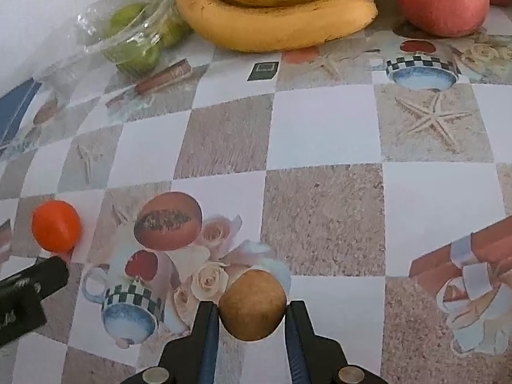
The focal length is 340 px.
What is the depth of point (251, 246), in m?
0.186
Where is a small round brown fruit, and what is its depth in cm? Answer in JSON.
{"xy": [254, 304], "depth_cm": 11.8}
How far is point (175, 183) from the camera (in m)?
0.225
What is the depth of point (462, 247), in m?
0.142
